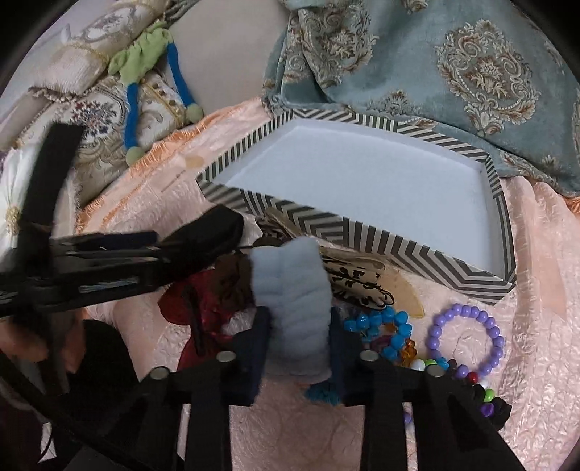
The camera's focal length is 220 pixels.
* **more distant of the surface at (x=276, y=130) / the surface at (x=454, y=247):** the surface at (x=276, y=130)
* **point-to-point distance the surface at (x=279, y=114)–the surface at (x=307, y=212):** 33 centimeters
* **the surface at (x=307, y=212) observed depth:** 17 centimeters
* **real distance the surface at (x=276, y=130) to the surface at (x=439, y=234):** 28 centimeters
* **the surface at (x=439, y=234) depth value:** 18 centimeters
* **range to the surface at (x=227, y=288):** 15 centimeters
